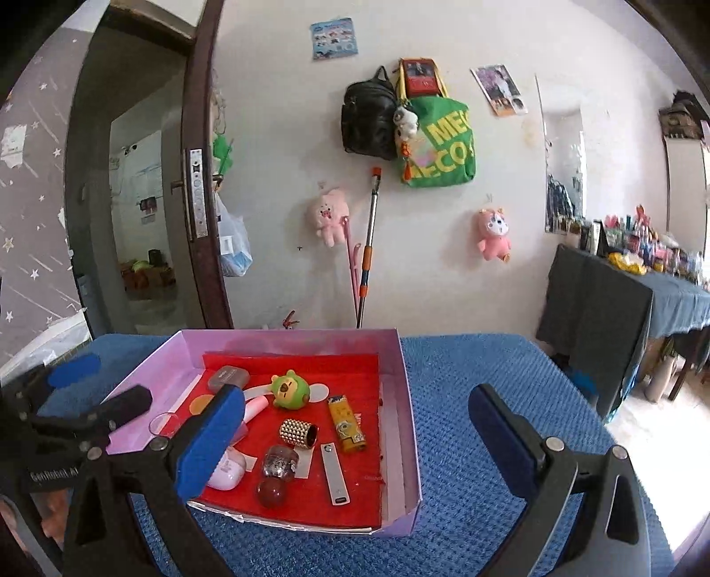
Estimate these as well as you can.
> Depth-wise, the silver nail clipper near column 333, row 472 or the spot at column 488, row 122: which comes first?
the silver nail clipper near column 333, row 472
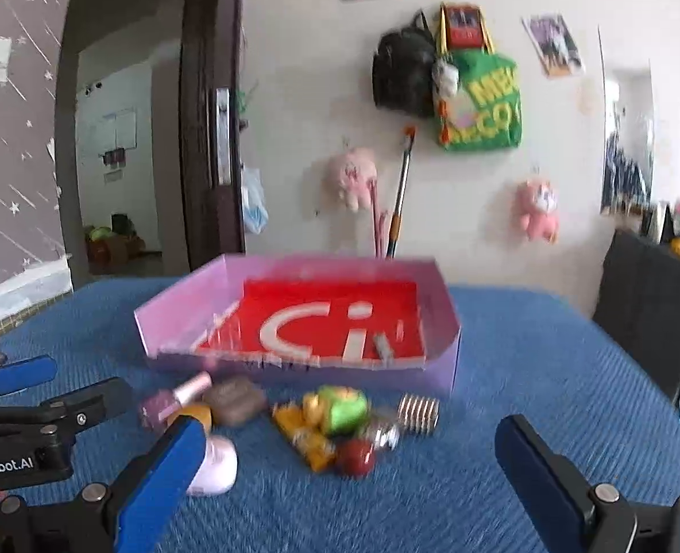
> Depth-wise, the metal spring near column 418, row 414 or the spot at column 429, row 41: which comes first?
the metal spring near column 418, row 414
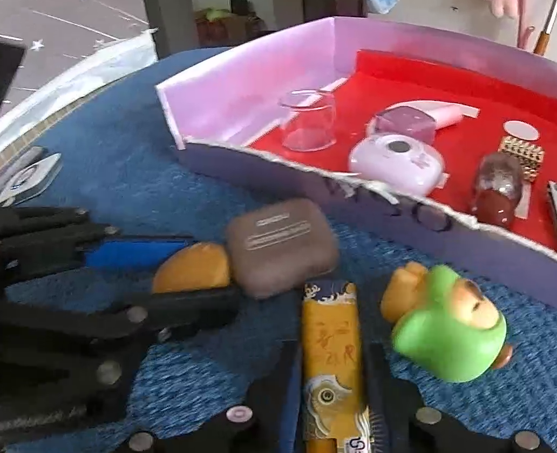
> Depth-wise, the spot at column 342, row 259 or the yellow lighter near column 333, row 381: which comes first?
the yellow lighter near column 333, row 381
